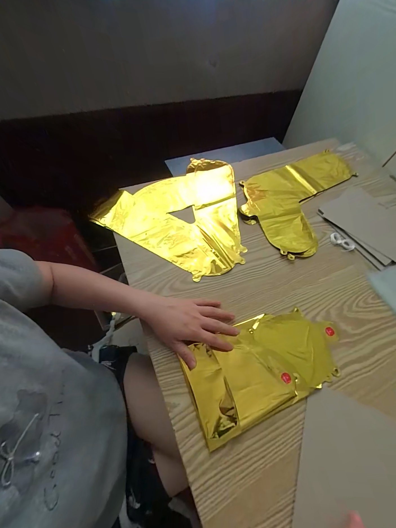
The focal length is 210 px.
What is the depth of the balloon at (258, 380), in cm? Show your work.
Opposite edges: (193, 399), (336, 334)
True size ≈ 25.9 cm
Apparent size = sqrt((336 - 193)^2 + (399 - 334)^2) = 157 px
Distance = focal length * true size / apparent size = 210 * 25.9 / 157 = 34.6 cm
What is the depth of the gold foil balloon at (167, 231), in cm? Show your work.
Opposite edges: (92, 220), (238, 221)
True size ≈ 36.0 cm
Apparent size = sqrt((238 - 92)^2 + (221 - 220)^2) = 146 px
Distance = focal length * true size / apparent size = 210 * 36.0 / 146 = 51.8 cm
